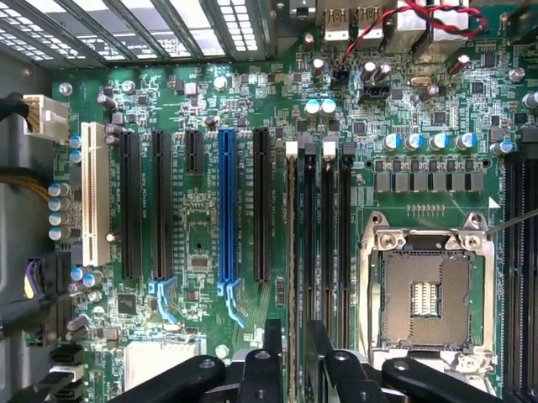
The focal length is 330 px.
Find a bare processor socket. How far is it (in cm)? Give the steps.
Pixel: (424, 294)
Endpoints: (359, 300), (493, 300)
Apparent size = 493 − 359 = 134 px
Real size ≈ 7.7 cm
Depth = focal length × real size / apparent size = 330 × 7.7 / 134 = 19.0 cm
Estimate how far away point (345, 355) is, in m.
0.113
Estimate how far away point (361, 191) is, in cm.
19.6
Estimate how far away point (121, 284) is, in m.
0.210
